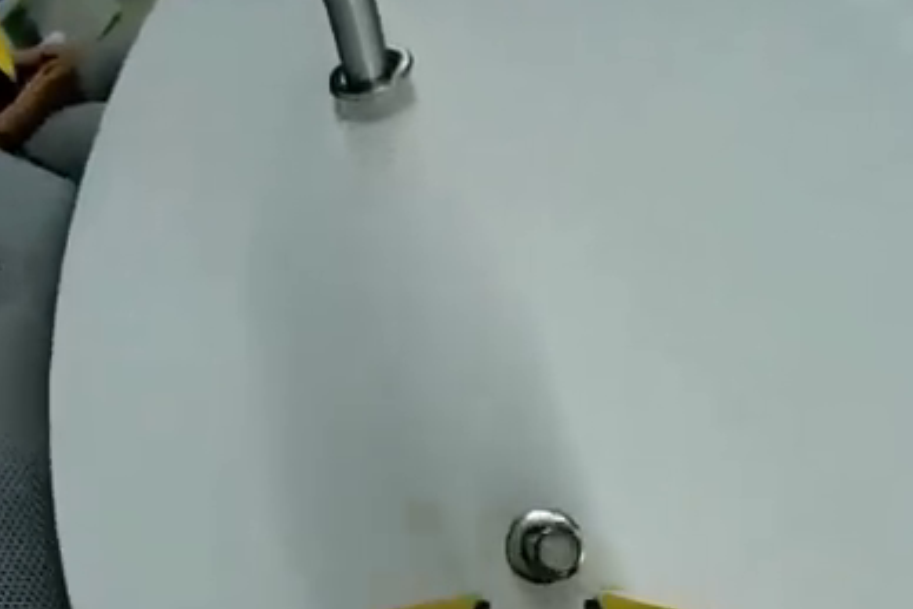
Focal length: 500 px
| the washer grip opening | 21 millimetres |
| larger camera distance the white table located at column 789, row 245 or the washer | The white table |
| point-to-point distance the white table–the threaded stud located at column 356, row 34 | 185 millimetres |
